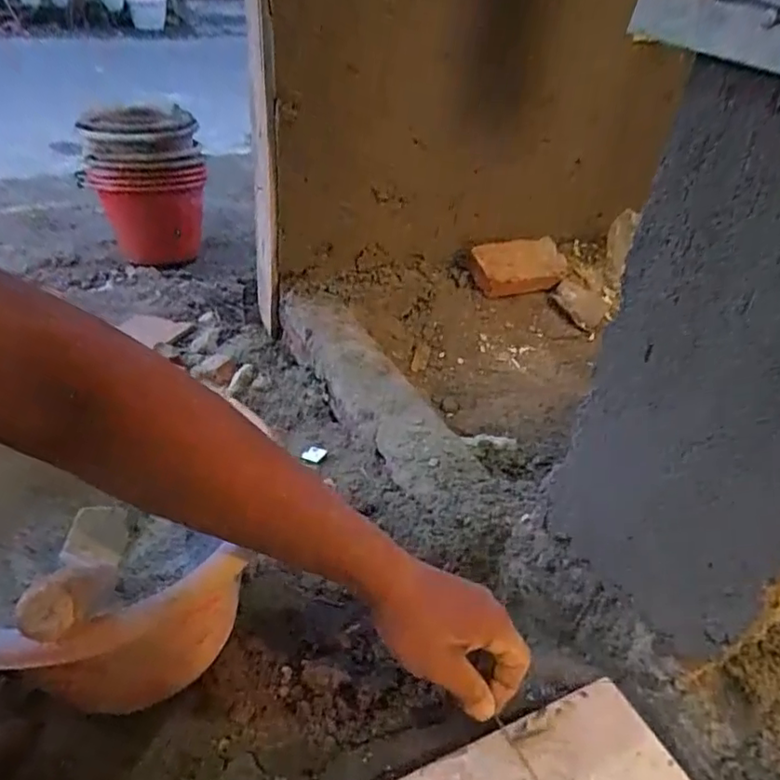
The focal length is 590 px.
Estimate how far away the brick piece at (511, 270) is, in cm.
106.2
